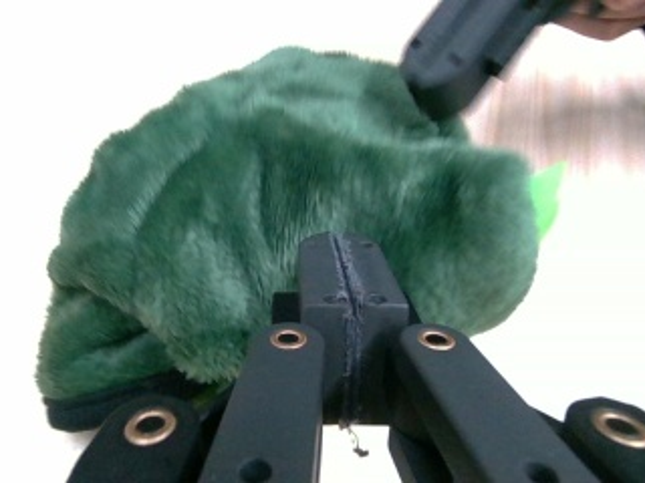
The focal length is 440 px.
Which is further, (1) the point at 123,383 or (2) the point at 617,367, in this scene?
(2) the point at 617,367

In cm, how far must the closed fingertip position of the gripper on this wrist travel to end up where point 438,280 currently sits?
2.6

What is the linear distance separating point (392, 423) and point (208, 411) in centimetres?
3.3

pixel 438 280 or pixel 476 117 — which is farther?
pixel 476 117

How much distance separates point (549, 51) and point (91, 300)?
0.33 metres

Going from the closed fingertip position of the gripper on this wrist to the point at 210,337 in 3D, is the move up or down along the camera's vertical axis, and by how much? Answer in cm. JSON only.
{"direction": "down", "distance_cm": 1.8}

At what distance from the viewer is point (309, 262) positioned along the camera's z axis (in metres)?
0.09

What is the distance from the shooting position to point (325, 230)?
115mm

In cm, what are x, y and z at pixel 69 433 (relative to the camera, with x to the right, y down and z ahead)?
(-8.2, 6.3, 13.6)

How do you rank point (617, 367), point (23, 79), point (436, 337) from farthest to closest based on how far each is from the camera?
1. point (23, 79)
2. point (617, 367)
3. point (436, 337)

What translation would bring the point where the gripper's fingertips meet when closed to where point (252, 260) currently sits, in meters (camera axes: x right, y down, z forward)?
(-0.022, -0.001, 0.004)

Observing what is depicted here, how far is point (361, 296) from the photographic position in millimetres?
79

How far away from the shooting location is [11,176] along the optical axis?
189 millimetres

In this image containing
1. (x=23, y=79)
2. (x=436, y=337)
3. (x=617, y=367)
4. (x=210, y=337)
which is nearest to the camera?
(x=436, y=337)

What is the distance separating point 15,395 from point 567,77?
34.8cm

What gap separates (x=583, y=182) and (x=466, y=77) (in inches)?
5.77

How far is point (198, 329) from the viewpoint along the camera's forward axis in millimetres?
111

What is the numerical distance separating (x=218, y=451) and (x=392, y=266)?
71 mm

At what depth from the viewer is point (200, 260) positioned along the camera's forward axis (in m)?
0.11

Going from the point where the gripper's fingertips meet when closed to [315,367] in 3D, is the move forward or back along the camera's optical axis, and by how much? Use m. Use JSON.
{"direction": "back", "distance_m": 0.050}

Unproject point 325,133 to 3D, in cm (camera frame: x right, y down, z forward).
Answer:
(0.1, -3.0, 12.4)

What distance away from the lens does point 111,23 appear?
0.871 feet

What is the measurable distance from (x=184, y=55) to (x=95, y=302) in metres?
0.19

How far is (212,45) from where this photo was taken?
265 millimetres

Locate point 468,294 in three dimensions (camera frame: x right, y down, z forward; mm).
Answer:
(37, 13, 112)

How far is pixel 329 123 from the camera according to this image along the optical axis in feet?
0.42

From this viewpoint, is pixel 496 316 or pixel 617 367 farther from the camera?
pixel 617 367
